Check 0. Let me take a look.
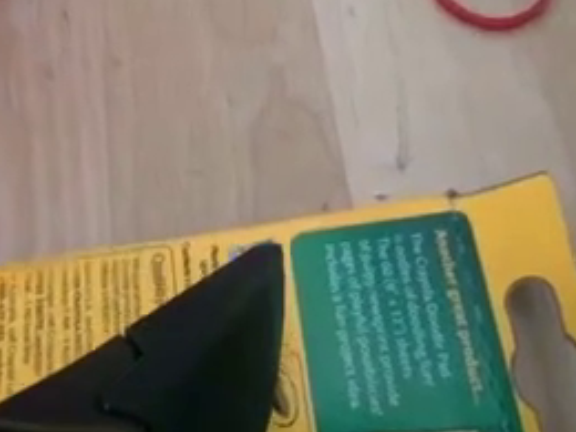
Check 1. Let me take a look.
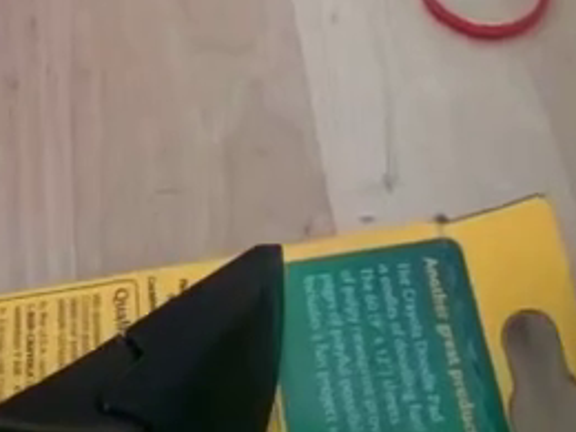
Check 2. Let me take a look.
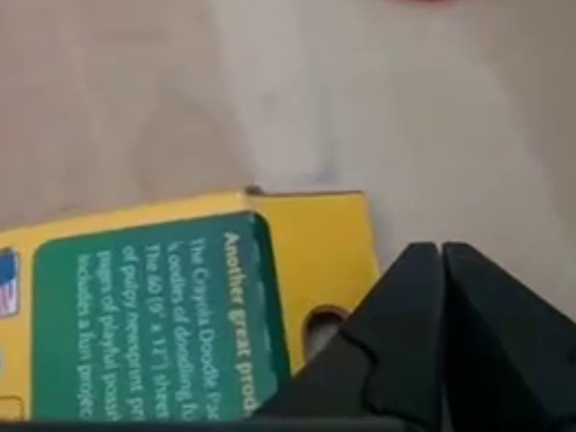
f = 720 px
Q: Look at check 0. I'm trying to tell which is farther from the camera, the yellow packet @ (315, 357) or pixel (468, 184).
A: pixel (468, 184)
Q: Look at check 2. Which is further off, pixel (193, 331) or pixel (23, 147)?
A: pixel (23, 147)
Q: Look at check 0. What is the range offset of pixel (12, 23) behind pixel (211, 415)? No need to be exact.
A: approx. 96mm
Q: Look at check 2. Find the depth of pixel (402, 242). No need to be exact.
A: approx. 115mm
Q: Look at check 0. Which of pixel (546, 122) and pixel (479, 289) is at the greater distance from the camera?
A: pixel (546, 122)
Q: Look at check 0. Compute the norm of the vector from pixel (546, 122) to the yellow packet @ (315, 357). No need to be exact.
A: approx. 74mm
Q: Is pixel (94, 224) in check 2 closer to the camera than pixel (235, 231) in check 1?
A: yes
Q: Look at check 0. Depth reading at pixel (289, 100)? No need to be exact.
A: approx. 159mm
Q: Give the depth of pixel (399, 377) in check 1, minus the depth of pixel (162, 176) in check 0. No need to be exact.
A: -39mm
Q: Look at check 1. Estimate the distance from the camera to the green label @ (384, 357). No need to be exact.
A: approx. 116mm
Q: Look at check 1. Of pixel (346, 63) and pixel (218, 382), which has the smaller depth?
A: pixel (218, 382)
